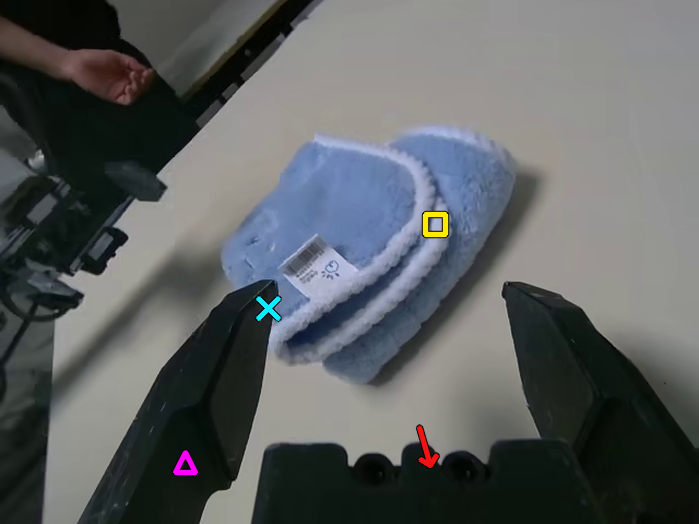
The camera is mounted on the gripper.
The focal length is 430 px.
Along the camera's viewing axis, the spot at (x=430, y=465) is 64 mm out.
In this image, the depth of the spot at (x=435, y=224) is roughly 195 mm.
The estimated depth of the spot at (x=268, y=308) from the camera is 119 mm.
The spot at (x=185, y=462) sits 76 mm from the camera.
